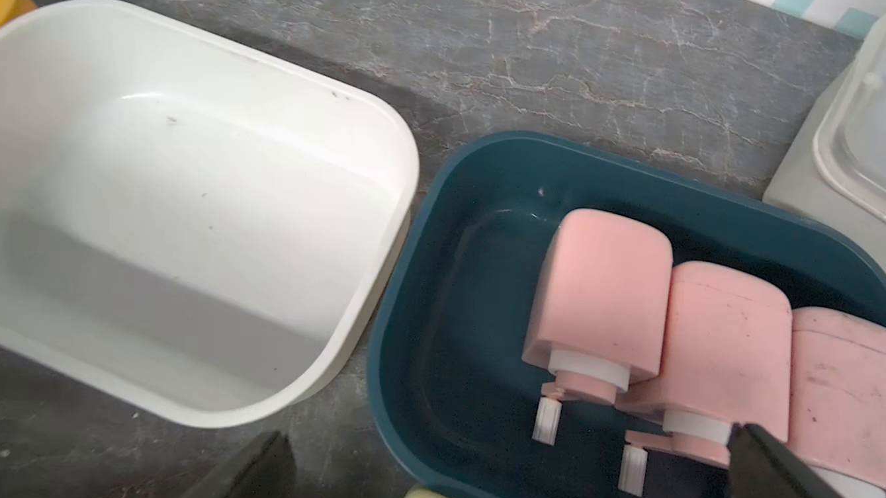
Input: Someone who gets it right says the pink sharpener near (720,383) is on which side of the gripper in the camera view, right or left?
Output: right
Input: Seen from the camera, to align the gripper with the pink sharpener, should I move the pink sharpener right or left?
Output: left
